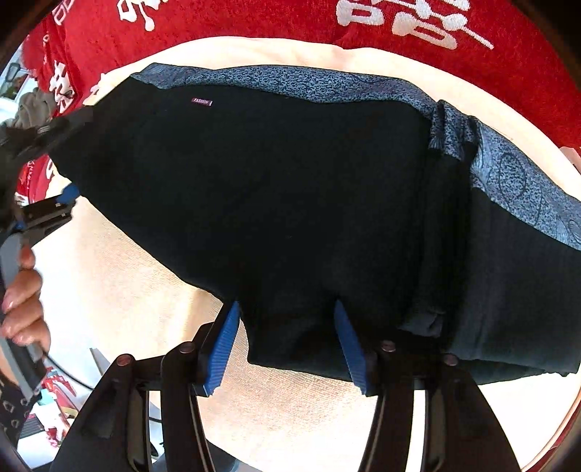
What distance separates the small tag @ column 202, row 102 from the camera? 16.2cm.
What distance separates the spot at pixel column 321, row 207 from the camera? 12.9cm.
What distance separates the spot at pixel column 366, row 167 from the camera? 12.6cm.
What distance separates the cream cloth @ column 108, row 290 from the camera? 19.7cm.
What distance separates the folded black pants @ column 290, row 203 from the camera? 13.4cm.
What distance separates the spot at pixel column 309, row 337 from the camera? 12.0cm.
